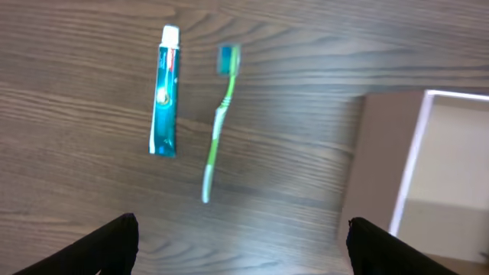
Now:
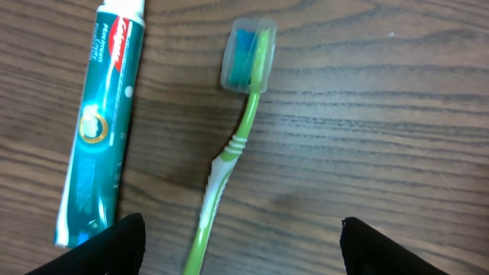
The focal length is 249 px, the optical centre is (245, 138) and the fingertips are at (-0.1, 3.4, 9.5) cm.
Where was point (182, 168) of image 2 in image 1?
[202, 114]
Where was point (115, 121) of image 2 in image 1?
[172, 94]
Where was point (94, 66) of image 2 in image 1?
[160, 71]
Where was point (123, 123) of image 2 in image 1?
[174, 95]
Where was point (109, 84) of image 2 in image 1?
[167, 78]
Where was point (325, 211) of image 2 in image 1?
[271, 129]
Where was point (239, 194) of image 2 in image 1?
[230, 124]
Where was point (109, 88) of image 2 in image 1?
[168, 80]
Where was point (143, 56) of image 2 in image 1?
[180, 62]
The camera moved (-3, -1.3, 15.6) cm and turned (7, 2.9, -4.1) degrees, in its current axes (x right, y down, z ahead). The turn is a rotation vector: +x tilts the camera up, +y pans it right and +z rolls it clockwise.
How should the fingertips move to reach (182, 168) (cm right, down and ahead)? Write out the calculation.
In image 1: (202, 114)
Lens distortion: small
Without the rotation = (202, 114) rotated by (-7, -2.9, 4.1) degrees = (190, 141)
Shift in y = 141 - 168 = -27 px
Pixels from centre = 141 - 138 = 3 px
Depth = (focal length · move down - pixels from centre · move ahead) / shift = (249 · (-1.3) - 3 · 15.6) / (-27) = (-323.7 - 46.8) / (-27) = -370.5 / (-27) = 13.7 cm
Right of the camera = (x - centre x) · depth / focal length = (182 - 245) · 13.7 / 249 = -3.5 cm
Down from the camera = (y - centre y) · depth / focal length = (168 - 138) · 13.7 / 249 = 1.7 cm
Offset = (right, down, depth) - fingertips = (-3.5, 1.7, 13.7) - (-0.1, 3.4, 9.5) = (-3.4, -1.7, 4.2) cm
Between the fingers? no
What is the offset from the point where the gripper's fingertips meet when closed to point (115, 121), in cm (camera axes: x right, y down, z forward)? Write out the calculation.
In image 1: (172, 94)
Lens distortion: small
Without the rotation = (172, 94) rotated by (-7, -2.9, 4.1) degrees = (162, 119)
Shift in x = 162 - 115 = 47 px
Pixels from centre = 162 - 245 = -83 px
Depth = (focal length · move right - pixels from centre · move ahead) / shift = (249 · (-3) - (-83) · 15.6) / 47 = (-747 - (-1294.8)) / 47 = 547.8 / 47 = 11.7 cm
Right of the camera = (x - centre x) · depth / focal length = (115 - 245) · 11.7 / 249 = -6.1 cm
Down from the camera = (y - centre y) · depth / focal length = (121 - 138) · 11.7 / 249 = -0.8 cm
Offset = (right, down, depth) - fingertips = (-6.1, -0.8, 11.7) - (-0.1, 3.4, 9.5) = (-6.0, -4.2, 2.2) cm
Between the fingers? no
